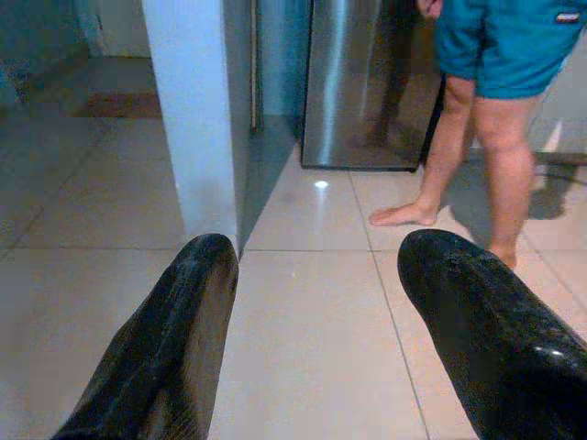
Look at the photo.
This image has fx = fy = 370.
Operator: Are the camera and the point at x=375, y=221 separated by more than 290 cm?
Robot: no
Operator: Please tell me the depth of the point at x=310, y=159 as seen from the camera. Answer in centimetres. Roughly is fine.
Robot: 139
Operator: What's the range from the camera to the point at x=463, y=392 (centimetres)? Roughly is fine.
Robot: 7
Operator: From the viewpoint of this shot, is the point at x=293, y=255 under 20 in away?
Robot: no
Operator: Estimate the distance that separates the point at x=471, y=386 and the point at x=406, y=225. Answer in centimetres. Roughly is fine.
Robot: 118
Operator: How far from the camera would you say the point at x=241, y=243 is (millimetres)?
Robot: 1068
